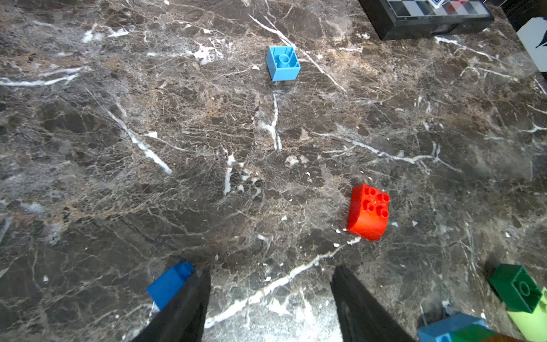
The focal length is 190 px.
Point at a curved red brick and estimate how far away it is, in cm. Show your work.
Pixel: (369, 211)
Opposite edges: (364, 238), (373, 187)
Span in pixels = sqrt((373 - 364)**2 + (238 - 187)**2) = 52 px
Real span ~ 5.1 cm
Depth = focal length * real span / span in pixels = 190 * 5.1 / 52 = 18.6 cm
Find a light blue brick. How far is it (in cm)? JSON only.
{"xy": [283, 62], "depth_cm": 22.7}
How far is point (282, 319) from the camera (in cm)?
16.6
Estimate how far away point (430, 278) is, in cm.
21.0
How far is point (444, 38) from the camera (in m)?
0.372
